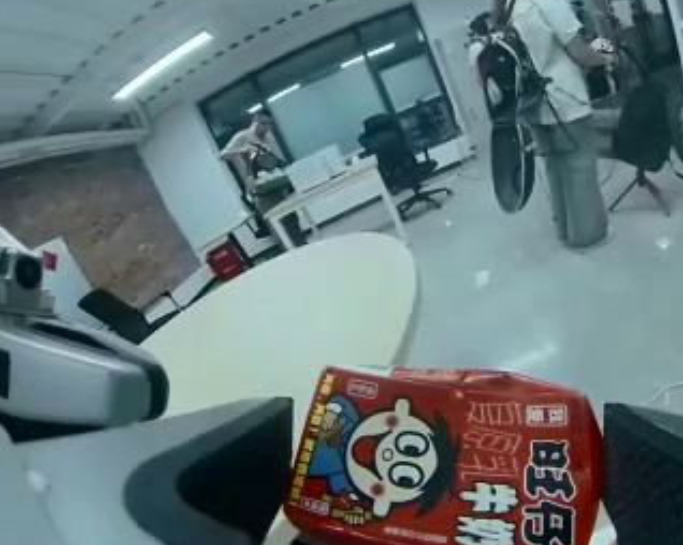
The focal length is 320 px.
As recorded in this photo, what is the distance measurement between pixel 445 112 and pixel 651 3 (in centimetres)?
480.0

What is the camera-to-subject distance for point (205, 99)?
4979 mm

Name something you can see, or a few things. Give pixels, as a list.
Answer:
- red drink carton [454,475]

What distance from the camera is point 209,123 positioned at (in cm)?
511.7

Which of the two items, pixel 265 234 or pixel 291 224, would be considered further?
pixel 265 234

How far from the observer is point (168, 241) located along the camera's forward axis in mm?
5060

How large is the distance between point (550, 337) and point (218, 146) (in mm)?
5463

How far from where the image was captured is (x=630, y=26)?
3.34 meters

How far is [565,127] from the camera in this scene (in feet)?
3.54

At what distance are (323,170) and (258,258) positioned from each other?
9.359 feet

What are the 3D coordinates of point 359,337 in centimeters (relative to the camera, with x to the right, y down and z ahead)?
(2.2, 8.7, 43.6)

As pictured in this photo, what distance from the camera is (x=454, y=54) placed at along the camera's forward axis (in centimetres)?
360.3

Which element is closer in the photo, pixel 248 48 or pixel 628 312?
pixel 628 312

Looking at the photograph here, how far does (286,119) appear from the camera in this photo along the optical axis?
497.8 centimetres

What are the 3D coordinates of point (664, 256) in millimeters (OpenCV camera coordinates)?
(1407, -53, 980)

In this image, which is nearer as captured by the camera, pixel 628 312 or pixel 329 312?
pixel 329 312

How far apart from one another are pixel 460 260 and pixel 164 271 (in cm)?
431.2

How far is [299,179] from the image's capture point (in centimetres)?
276.7
